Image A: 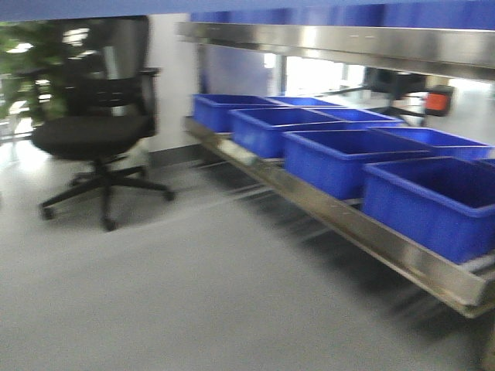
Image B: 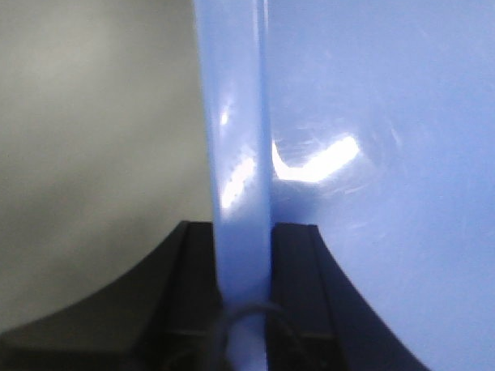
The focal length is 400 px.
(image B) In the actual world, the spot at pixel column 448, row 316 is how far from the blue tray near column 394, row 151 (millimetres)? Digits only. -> 73
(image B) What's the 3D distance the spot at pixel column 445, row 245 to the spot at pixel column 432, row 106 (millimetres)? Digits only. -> 55
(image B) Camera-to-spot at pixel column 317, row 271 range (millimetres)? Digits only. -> 90
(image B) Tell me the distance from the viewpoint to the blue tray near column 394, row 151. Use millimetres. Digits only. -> 150
